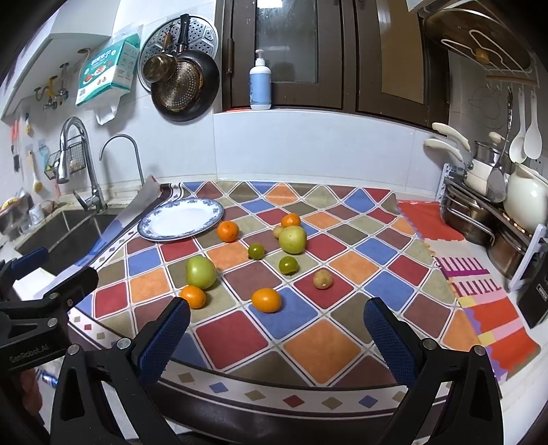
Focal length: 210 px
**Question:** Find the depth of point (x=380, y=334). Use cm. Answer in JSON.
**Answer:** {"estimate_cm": 8.3}

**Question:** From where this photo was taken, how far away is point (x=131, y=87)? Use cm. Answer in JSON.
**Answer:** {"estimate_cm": 44.6}

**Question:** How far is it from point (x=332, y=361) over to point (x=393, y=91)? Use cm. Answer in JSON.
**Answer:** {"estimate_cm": 71.2}

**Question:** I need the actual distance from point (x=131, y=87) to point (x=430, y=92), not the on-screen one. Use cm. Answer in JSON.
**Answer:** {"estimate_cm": 99.1}

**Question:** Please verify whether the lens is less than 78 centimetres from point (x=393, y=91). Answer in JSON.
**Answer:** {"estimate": true}

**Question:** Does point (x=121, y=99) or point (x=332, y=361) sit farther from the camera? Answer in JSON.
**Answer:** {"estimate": "point (x=121, y=99)"}

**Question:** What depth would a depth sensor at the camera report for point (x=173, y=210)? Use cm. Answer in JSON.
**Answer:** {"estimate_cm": 51.9}

